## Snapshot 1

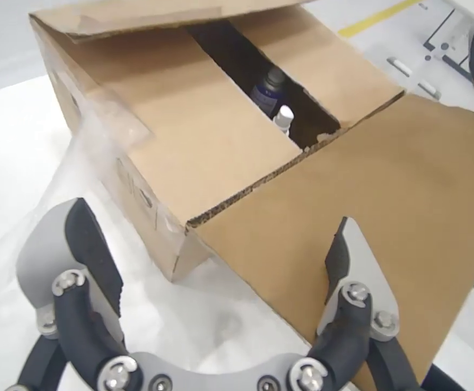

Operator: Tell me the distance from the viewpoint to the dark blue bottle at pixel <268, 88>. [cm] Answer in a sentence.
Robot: The depth of the dark blue bottle at pixel <268, 88> is 34.6 cm.
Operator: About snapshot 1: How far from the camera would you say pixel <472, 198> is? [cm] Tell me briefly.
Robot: The depth of pixel <472, 198> is 21.0 cm.
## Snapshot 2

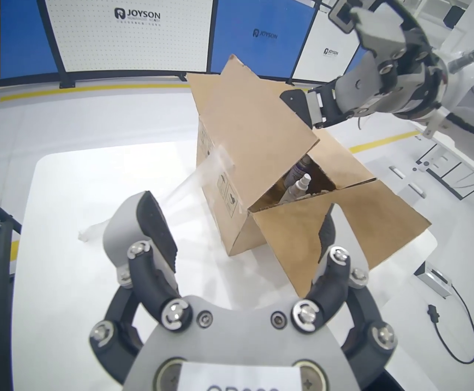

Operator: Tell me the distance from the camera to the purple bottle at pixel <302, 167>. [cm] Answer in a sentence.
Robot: The range from the camera to the purple bottle at pixel <302, 167> is 42.6 cm.
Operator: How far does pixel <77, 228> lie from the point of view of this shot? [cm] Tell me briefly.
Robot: Looking through the camera, pixel <77, 228> is about 31.8 cm away.
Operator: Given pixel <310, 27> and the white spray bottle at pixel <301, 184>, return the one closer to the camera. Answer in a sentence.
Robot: Weighing pixel <310, 27> against the white spray bottle at pixel <301, 184> for camera distance, the nearer is the white spray bottle at pixel <301, 184>.
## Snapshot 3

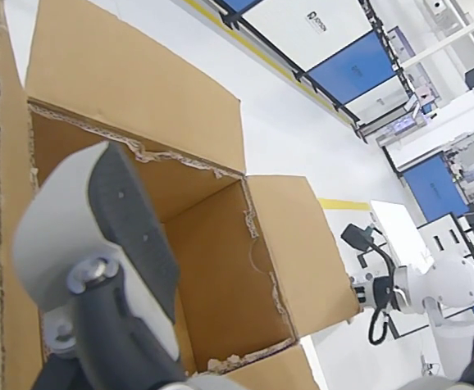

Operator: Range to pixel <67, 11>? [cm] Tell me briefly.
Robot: The distance from the camera to pixel <67, 11> is 37.4 cm.
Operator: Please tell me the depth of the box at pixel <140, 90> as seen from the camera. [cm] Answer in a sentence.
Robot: Along the camera's viewing axis, the box at pixel <140, 90> is 43.2 cm out.
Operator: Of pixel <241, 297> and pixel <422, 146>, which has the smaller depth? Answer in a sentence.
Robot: Checking pixel <241, 297> against pixel <422, 146>, the one with less depth is pixel <241, 297>.
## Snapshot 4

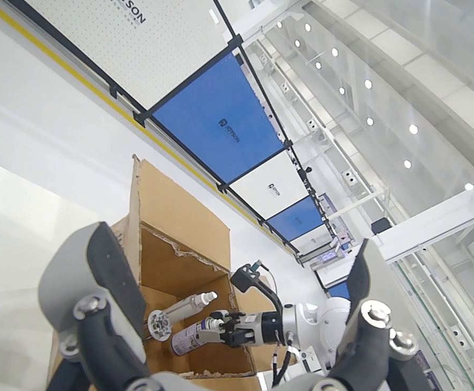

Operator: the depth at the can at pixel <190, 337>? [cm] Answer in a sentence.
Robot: The can at pixel <190, 337> appears at a camera distance of 45.4 cm.
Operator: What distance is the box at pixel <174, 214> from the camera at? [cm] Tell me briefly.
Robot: The box at pixel <174, 214> sits 49.4 cm from the camera.
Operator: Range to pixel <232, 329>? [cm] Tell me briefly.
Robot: The scene depth at pixel <232, 329> is 41.1 cm.
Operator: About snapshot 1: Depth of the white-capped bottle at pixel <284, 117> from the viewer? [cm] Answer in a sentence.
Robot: The camera sees the white-capped bottle at pixel <284, 117> at a depth of 25.3 cm.
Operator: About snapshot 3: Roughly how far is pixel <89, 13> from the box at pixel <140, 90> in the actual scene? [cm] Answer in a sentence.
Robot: The 3D distance between pixel <89, 13> and the box at pixel <140, 90> comes to 8.6 cm.
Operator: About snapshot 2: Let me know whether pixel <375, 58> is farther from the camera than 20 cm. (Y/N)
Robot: N
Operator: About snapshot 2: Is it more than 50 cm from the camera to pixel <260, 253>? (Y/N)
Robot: N
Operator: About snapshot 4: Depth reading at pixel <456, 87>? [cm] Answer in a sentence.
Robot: Seen from the camera, pixel <456, 87> lies at a depth of 474.9 cm.
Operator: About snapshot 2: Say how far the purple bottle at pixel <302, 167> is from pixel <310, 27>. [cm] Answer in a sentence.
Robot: The segment joining the purple bottle at pixel <302, 167> and pixel <310, 27> has a length of 299.9 cm.
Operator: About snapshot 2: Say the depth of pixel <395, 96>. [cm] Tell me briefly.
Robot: Pixel <395, 96> lies at roughly 15.8 cm from the camera.
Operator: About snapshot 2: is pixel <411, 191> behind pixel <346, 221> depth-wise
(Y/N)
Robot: Y
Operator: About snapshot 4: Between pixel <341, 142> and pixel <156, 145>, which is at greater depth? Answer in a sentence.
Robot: Between pixel <341, 142> and pixel <156, 145>, the greater distance from the camera belongs to pixel <341, 142>.
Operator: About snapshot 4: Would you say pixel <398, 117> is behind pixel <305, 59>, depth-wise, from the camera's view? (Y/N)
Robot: N
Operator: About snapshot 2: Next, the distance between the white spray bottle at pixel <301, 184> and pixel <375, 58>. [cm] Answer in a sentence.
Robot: The real-world distance between the white spray bottle at pixel <301, 184> and pixel <375, 58> is approximately 22.8 cm.
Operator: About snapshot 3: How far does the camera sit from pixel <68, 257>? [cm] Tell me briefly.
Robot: The camera's distance to pixel <68, 257> comes out to 9.3 cm.
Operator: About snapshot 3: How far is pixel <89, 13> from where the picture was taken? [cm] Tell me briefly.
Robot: In camera coordinates, pixel <89, 13> has a depth of 39.3 cm.
